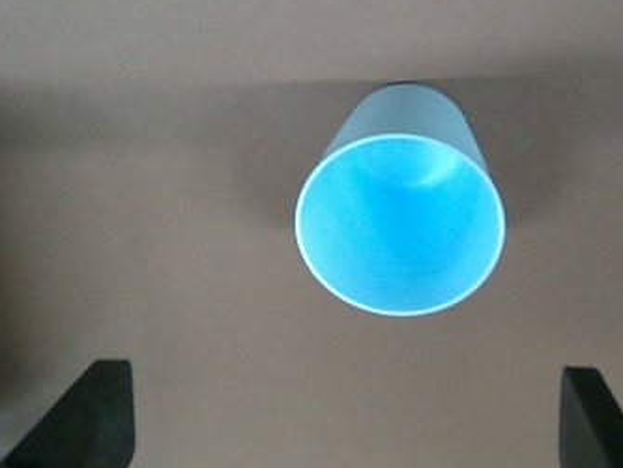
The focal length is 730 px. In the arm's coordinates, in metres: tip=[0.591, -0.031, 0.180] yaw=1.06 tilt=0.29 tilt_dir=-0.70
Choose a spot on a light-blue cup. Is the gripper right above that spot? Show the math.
Light-blue cup: pixel (397, 208)
Where the gripper would land: (392, 120)
Gap right in the image: about 0.002 m
Gap up in the image: about -0.041 m
Image right, in the arm's axes = (cos(yaw), sin(yaw)) = (cos(1.06), sin(1.06)) = (0.489, 0.872)
Image up, in the arm's axes = (-sin(yaw), cos(yaw)) = (-0.872, 0.489)
Move = gap right * image right + gap up * image up = 0.002 * (0.489, 0.872) + (-0.041) * (-0.872, 0.489) = (0.037, -0.018) m
New position = tip + move = (0.591, -0.031) + (0.037, -0.018) = (0.628, -0.049) m
Distance to move = sqrt(0.037^2 + (-0.018)^2) = 0.041 m
Lined up (within 0.02 m)? 0.041 >= 0.02, so no
